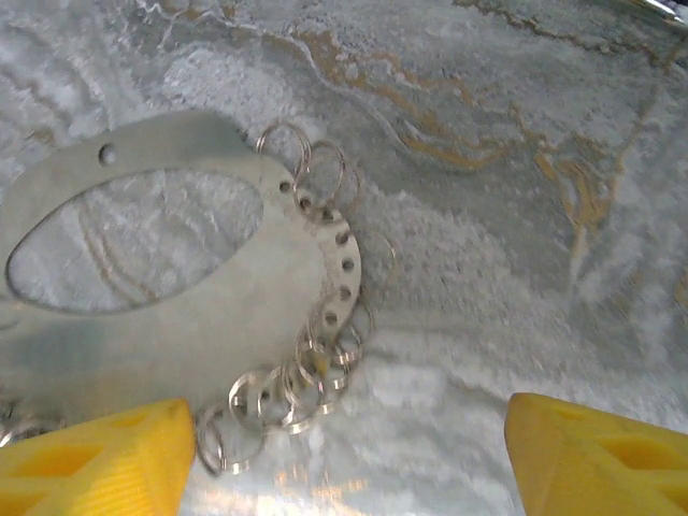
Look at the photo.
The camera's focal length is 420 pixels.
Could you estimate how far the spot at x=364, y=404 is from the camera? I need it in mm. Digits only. 144
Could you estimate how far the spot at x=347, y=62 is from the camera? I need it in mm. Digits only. 149
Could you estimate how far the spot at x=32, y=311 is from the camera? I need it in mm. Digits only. 170
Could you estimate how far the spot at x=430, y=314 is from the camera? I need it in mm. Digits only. 141
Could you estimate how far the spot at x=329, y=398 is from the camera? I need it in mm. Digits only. 146
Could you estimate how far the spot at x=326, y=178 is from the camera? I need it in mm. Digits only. 149
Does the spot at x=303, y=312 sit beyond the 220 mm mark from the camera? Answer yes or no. No
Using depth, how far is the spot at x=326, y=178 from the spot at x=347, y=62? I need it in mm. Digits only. 42
